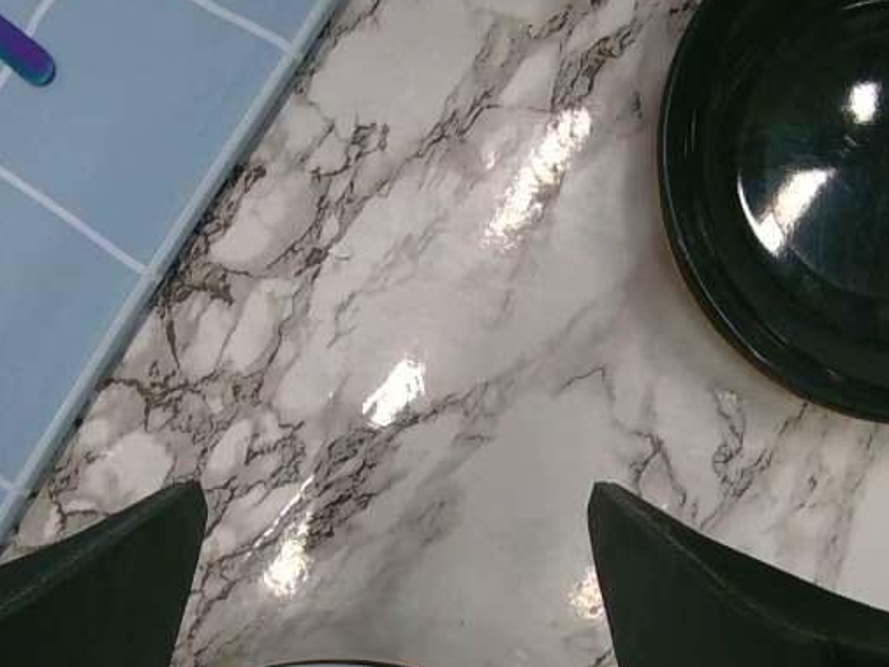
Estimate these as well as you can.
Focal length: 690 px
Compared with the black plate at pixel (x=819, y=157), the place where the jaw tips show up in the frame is lower.
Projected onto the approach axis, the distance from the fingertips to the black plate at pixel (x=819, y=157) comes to 4.3 in.
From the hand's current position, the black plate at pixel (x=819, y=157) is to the right.
